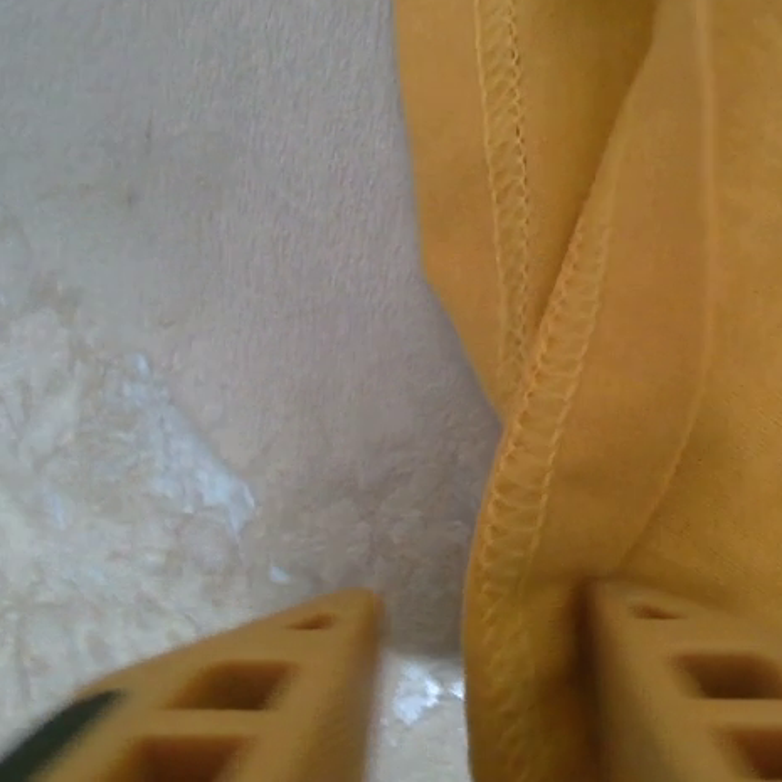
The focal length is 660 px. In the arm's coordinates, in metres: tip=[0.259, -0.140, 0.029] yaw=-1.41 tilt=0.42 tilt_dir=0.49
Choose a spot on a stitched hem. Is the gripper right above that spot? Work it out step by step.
Stitched hem: at (532, 480)
Going straight down, the gripper lands at: (479, 613)
Offset right in the picture: about 0.007 m
Offset up in the picture: about 0.021 m
Picture right, in the arm's axes = (cos(yaw), sin(yaw)) = (cos(-1.41), sin(-1.41)) = (0.160, -0.987)
Picture up, in the arm's axes = (-sin(yaw), cos(yaw)) = (0.987, 0.160)
Move = offset right * picture right + offset up * picture up = 0.007 * (0.160, -0.987) + 0.021 * (0.987, 0.160) = (0.022, -0.004) m
New position = tip + move = (0.259, -0.140) + (0.022, -0.004) = (0.281, -0.144) m
Length of the move = sqrt(0.022^2 + (-0.004)^2) = 0.022 m
Lined up (within 0.02 m)? 0.022 >= 0.02, so no
